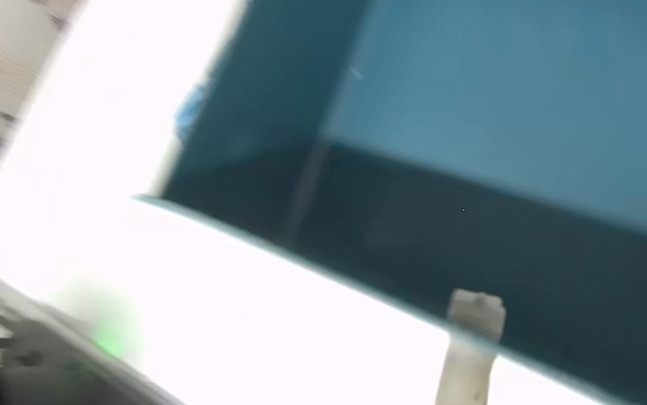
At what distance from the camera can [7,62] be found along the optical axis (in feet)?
2.104

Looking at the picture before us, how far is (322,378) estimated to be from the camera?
0.340m

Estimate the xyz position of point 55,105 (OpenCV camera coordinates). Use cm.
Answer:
(-26.6, -9.7, 58.6)

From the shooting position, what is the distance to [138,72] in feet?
1.742

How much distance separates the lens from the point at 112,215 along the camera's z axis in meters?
0.492

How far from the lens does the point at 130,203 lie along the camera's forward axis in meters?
0.484

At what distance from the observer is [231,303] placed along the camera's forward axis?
39.6 cm

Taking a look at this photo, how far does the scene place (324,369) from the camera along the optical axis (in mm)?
341

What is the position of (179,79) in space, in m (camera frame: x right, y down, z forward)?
(-0.127, -0.108, 0.498)

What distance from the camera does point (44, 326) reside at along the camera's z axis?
0.490m

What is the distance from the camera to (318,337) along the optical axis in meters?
0.349
